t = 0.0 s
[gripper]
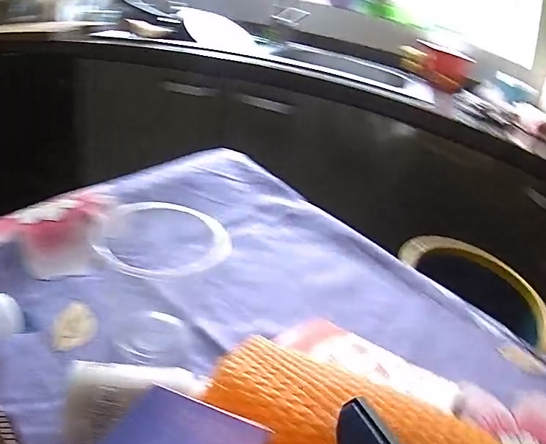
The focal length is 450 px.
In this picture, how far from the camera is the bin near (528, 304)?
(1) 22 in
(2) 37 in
1
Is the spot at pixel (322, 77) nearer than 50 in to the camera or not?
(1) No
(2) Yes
2
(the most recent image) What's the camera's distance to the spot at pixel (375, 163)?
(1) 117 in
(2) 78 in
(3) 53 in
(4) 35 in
4
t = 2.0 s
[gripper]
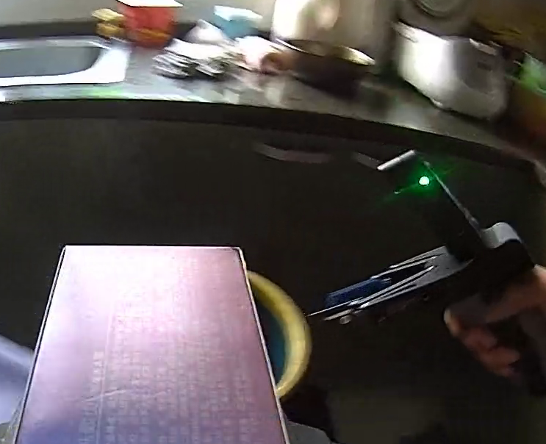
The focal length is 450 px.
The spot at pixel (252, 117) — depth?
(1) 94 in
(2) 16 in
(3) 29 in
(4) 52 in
3
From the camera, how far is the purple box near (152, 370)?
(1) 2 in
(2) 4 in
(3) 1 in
2
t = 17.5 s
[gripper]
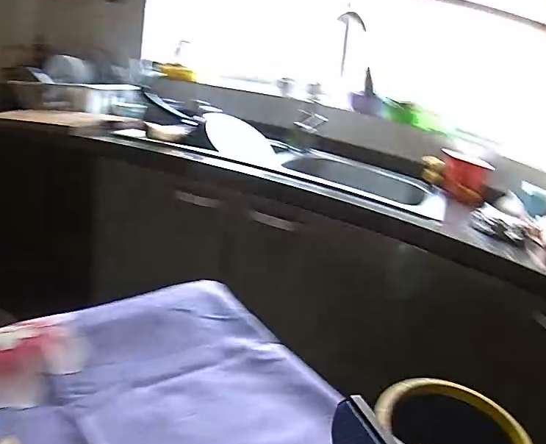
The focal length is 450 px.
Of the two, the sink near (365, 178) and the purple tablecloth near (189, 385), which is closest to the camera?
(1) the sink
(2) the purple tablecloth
2
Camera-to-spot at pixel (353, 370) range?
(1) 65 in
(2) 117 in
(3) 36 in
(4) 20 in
3
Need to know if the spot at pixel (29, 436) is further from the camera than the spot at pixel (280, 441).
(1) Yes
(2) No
2
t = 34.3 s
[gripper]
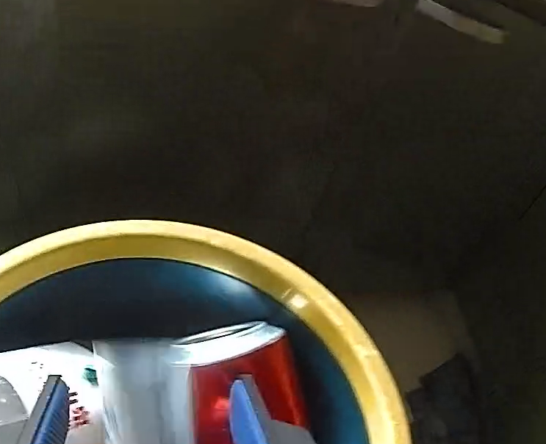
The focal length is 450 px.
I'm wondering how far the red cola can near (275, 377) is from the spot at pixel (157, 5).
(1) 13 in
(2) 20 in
1
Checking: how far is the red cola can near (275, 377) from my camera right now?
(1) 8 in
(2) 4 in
1
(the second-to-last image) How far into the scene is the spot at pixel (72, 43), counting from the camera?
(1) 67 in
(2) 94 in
1
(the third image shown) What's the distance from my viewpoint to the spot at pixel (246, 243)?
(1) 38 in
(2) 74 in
1
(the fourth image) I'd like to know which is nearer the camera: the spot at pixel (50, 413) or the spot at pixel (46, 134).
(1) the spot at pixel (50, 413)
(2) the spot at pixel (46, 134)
1
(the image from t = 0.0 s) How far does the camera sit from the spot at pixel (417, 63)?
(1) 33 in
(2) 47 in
2
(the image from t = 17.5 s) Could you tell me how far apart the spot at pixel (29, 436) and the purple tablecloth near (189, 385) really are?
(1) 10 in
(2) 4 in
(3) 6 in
3
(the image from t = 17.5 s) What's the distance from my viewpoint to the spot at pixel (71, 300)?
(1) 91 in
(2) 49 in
2
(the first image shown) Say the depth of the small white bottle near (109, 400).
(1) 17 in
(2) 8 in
2
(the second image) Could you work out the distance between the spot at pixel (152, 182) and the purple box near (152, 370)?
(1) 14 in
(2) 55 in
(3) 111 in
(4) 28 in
4
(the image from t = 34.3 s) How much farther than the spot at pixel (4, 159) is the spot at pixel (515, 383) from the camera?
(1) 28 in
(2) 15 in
2
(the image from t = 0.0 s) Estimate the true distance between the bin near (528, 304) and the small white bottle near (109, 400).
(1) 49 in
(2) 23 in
2
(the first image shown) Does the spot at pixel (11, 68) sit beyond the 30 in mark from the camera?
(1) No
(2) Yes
2
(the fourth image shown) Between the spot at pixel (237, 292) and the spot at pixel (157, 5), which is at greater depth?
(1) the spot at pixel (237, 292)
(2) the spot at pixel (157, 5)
2
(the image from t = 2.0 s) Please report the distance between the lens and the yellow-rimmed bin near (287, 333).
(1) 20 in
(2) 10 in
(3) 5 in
1
